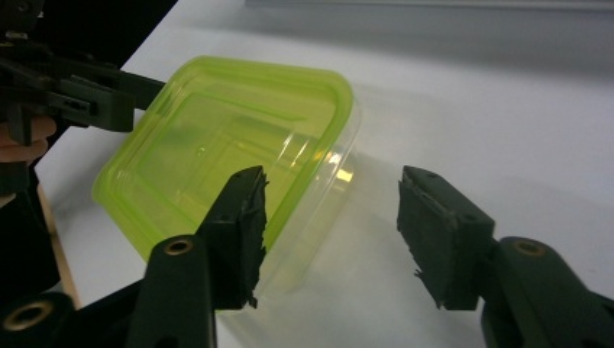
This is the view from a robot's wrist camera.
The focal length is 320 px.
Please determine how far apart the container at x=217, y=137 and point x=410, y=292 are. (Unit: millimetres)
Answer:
Best guess: 141mm.
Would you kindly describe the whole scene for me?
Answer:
A clear plastic container with a translucent green lid rests on a white surface. Two dark gripper fingers reach in from the bottom of the view, and another dark mechanical device is at the left, touching or close to the container. Part of a person's hand can be seen at the left edge.
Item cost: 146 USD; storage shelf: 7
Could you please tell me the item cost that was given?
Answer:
146 USD
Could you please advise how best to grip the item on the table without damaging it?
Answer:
Gently, by its opposite sides.
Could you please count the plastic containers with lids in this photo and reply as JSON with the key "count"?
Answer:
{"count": 1}
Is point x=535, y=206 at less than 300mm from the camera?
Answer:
yes
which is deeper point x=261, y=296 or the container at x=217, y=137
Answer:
The container at x=217, y=137 is farther.
